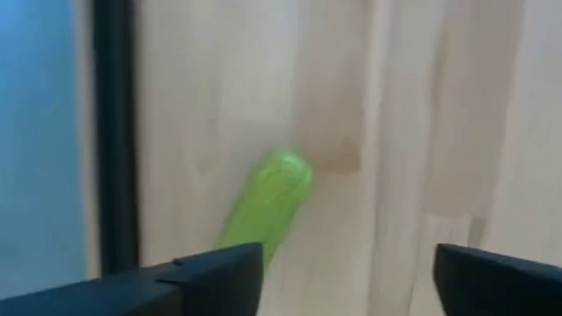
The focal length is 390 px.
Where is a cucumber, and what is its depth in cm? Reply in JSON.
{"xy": [270, 202], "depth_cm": 23.3}
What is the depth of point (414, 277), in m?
0.28
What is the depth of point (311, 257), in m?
0.27
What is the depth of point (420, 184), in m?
0.26
